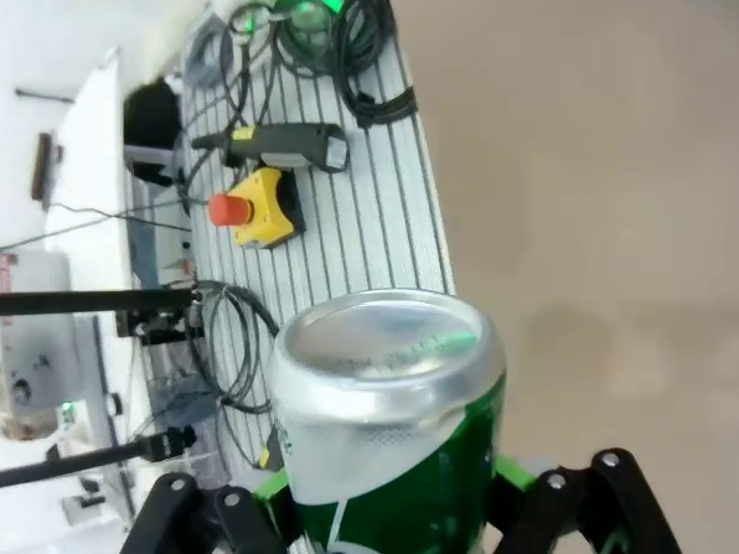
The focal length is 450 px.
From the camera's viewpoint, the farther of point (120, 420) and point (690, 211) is point (120, 420).
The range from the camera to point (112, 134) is 682 millimeters.
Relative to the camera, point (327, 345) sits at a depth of 93 millimeters.
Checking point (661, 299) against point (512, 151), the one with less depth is point (661, 299).
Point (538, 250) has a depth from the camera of 233 millimeters.
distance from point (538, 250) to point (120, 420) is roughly 732 millimeters
